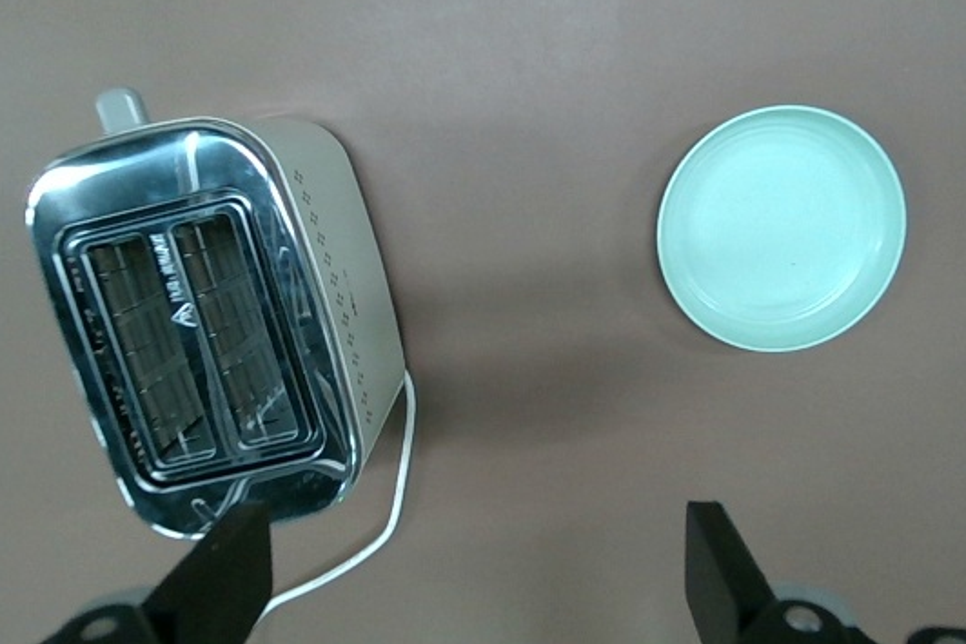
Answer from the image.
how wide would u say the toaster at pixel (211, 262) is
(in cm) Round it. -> About 21 centimetres.
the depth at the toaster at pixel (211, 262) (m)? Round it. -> About 0.42 metres.
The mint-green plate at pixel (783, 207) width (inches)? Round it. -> About 8 inches.
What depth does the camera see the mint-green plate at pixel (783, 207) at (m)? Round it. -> About 0.57 metres.
